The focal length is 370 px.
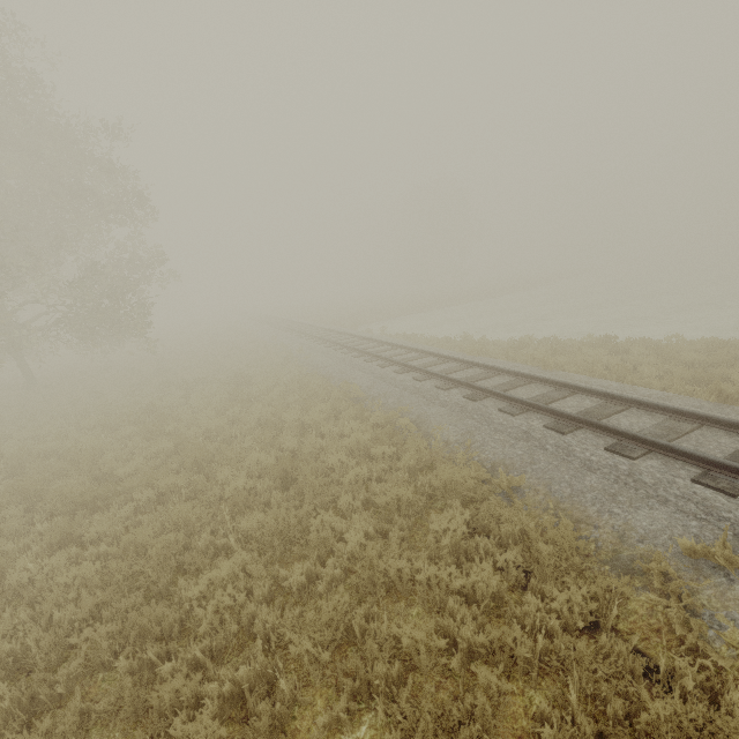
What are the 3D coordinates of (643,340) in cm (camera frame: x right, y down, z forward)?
(987, -106, 1330)

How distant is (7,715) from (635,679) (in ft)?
20.0

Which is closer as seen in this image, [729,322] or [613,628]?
[613,628]

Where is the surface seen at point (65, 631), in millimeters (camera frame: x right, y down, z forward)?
(-3760, 3232, 4566)

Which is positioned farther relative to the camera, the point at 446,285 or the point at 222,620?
the point at 446,285

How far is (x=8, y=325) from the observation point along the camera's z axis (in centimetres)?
1641

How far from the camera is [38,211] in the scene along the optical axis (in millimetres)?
17875

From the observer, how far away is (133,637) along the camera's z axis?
13.7 ft

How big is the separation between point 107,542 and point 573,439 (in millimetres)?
8272

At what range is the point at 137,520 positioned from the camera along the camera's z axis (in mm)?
6922

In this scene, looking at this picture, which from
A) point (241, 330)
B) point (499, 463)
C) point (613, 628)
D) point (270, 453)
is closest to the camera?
point (613, 628)

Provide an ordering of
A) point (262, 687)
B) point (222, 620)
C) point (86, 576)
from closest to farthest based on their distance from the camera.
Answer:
point (262, 687) < point (222, 620) < point (86, 576)

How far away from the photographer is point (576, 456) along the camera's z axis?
6301 millimetres

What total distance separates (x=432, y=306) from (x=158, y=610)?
32.6 meters

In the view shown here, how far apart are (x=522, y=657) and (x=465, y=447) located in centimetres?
407

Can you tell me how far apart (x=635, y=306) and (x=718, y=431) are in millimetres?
24887

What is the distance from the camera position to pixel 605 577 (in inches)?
173

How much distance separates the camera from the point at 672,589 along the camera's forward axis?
388cm

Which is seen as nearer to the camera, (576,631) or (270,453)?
(576,631)

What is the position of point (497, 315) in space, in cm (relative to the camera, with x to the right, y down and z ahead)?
(1019, -429, 2952)

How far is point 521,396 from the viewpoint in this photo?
9086mm
